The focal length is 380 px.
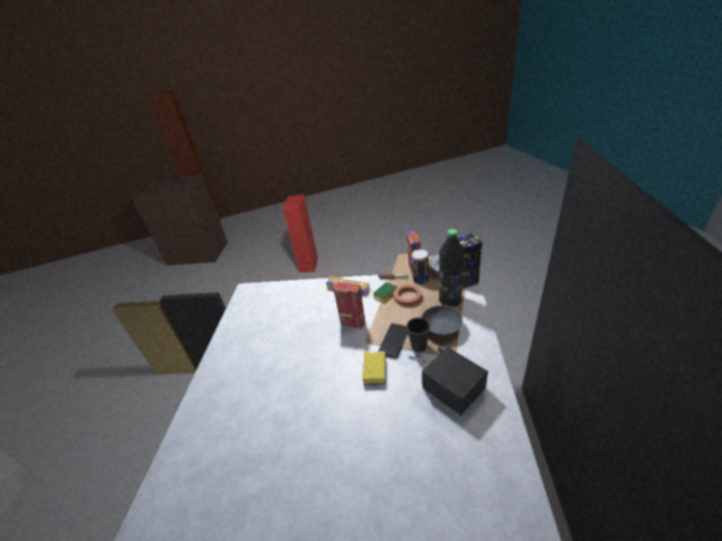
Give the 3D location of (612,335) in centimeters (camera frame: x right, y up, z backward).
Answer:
(75.2, -19.4, -114.2)

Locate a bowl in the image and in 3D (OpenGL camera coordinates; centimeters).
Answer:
[442, 319], at (30.1, -18.0, -140.1)

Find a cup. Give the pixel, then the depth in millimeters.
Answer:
[417, 327], 1309 millimeters

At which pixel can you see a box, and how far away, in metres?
(454, 380), 1.101 metres

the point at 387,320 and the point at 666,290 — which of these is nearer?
the point at 666,290

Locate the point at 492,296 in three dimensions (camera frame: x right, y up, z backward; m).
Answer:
(0.937, -0.189, -2.719)

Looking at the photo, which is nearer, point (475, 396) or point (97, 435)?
point (475, 396)

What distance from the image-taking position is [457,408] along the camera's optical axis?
109.0cm

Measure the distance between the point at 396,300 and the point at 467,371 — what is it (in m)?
0.45

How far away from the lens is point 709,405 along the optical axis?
787mm

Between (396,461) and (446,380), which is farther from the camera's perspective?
(446,380)

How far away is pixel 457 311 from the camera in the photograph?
137.5 centimetres

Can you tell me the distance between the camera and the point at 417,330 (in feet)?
4.32

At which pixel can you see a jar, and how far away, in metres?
(420,266), 1.522 metres

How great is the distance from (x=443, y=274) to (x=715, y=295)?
742 mm

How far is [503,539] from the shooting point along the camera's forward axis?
84.9cm

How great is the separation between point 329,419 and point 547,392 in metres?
1.10

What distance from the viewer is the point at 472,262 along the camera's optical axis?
1.46 metres

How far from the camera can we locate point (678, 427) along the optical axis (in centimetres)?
88.1

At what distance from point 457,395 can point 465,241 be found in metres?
0.60

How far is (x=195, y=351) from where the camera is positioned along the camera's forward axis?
2368mm
